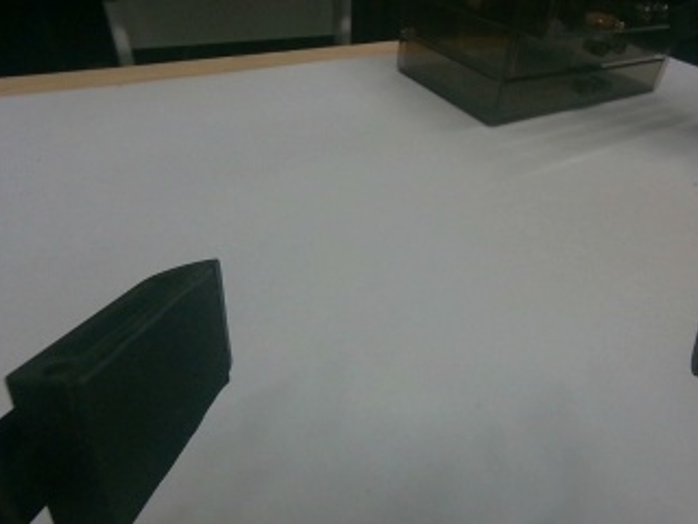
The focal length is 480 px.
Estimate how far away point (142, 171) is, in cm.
27.0
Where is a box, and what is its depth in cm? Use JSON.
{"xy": [533, 66], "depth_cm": 35.7}
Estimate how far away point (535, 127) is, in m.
0.38
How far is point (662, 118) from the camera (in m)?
0.42
